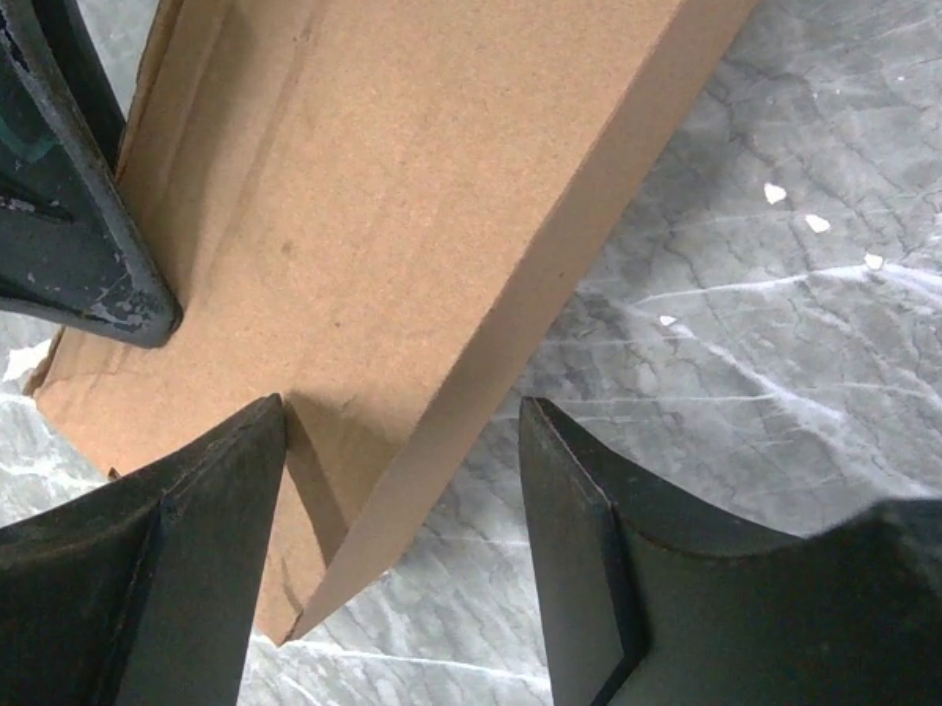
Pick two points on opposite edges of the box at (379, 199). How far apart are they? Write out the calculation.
Real size ≈ 10.6 cm
Endpoints: (145, 49), (557, 314)
Size in pixels = √((557 - 145)² + (314 - 49)²) = 490 px
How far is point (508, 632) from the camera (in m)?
0.19
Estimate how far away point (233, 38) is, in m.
0.14
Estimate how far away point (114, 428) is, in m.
0.17
